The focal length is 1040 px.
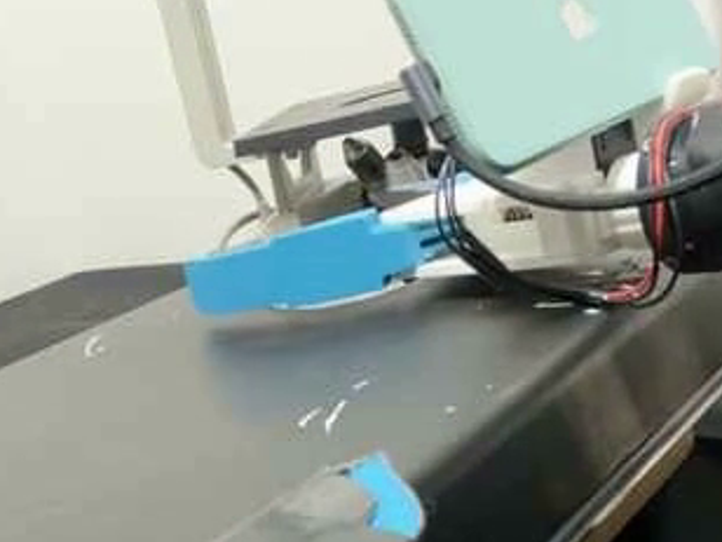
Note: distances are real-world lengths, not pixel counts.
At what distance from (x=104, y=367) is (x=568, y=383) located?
181 mm

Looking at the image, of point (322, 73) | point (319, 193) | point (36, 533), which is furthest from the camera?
point (322, 73)

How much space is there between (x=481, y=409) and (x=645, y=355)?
0.081 m

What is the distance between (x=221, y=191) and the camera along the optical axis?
40.83 inches

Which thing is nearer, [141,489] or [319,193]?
[141,489]

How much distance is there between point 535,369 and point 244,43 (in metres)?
0.699

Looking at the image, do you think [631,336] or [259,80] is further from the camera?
[259,80]

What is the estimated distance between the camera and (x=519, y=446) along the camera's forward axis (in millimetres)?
284

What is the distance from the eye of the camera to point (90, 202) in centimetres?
110.7

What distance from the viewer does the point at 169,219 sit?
107.0 cm

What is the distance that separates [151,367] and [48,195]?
796 mm

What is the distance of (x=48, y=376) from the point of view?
39.9 centimetres

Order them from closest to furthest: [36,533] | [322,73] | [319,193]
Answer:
[36,533], [319,193], [322,73]

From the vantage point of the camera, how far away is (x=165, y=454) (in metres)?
0.301

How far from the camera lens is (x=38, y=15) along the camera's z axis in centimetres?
106.2

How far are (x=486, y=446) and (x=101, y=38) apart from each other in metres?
0.864

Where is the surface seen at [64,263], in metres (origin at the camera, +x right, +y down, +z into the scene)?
(-0.330, -0.009, 1.144)

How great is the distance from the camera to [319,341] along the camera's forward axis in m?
0.372

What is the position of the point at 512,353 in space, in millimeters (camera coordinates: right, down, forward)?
(45, 25, 325)

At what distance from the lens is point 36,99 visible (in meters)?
1.096

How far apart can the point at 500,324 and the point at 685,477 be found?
4.96 inches

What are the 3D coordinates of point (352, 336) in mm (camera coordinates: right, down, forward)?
(-3, 23, 371)
